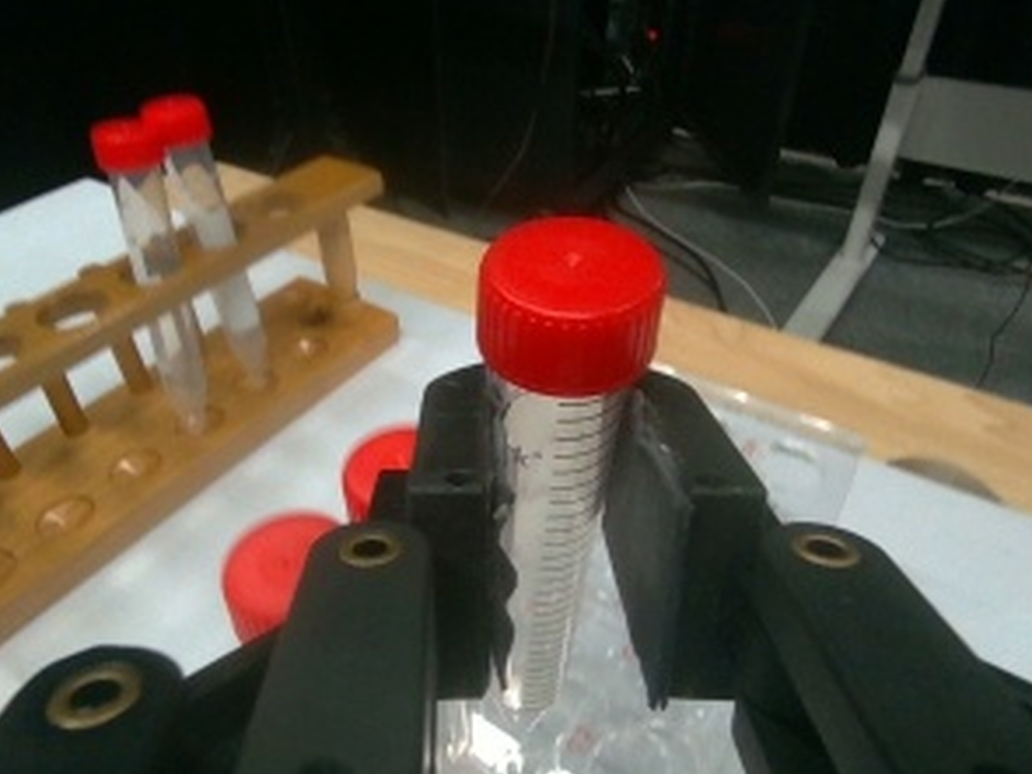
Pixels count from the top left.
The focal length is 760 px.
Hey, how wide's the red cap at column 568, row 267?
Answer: 1.6 centimeters
